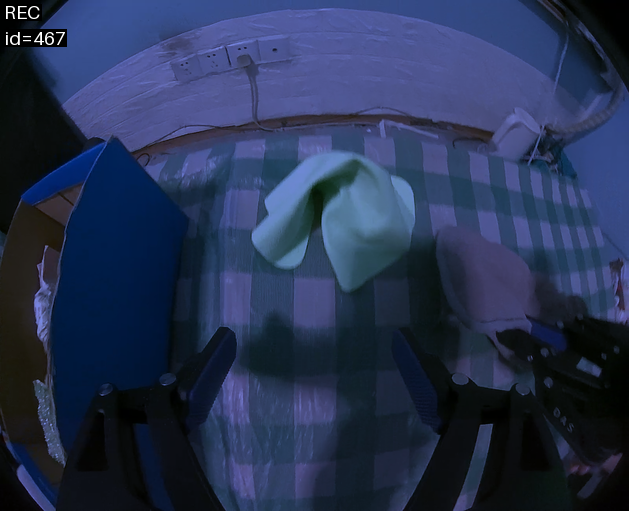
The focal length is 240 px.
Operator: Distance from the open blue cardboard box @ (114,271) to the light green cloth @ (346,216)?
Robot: 15.6 cm.
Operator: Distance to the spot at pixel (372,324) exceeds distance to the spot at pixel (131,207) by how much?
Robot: 5.4 cm.
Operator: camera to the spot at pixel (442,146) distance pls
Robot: 19.9 cm.
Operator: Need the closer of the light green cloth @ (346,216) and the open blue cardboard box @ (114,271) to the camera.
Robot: The open blue cardboard box.
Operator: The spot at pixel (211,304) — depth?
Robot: 16.1 cm.
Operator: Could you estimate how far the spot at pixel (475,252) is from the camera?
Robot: 17.4 cm.
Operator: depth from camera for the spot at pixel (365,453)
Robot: 13.5 cm.
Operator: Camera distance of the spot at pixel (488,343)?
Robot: 16.5 cm.
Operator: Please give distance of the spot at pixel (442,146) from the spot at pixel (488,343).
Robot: 19.6 cm.
